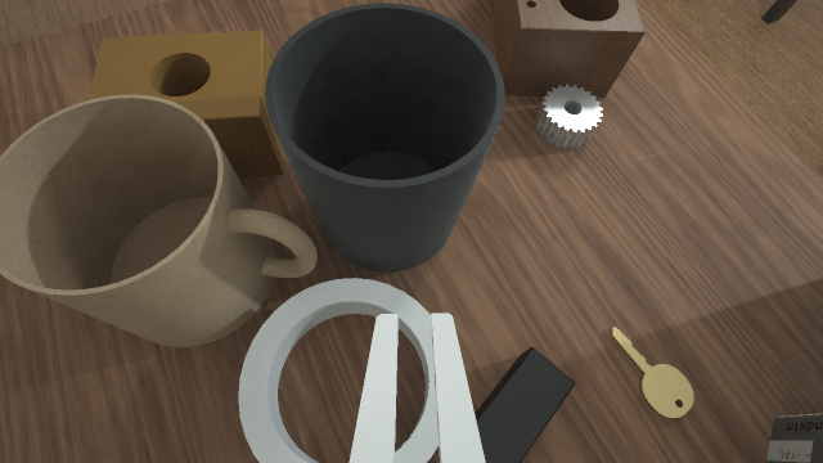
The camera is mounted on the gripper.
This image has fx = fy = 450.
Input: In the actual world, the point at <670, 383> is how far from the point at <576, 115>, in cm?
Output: 17 centimeters
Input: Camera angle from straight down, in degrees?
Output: 25°
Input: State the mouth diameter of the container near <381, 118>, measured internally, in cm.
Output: 9 centimeters
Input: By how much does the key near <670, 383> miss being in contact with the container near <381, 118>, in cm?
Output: 10 centimeters
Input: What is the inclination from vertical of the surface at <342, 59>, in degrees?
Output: 3°
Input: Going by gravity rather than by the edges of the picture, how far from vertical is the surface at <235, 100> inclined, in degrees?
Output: 90°
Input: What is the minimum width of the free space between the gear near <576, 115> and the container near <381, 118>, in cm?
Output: 7 centimeters
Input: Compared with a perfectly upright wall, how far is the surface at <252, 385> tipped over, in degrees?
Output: 90°
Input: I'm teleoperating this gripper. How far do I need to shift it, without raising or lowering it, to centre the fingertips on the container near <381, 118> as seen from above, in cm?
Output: 10 centimeters
